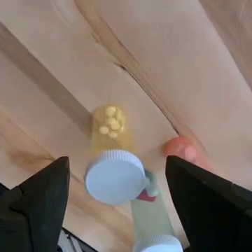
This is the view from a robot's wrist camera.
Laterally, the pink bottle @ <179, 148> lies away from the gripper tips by 4.4 centimeters to the right.
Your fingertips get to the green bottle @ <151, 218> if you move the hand 2.1 centimeters to the right, 4.6 centimeters down and 1.4 centimeters forward.
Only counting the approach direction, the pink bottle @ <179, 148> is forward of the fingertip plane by 4.5 centimeters.
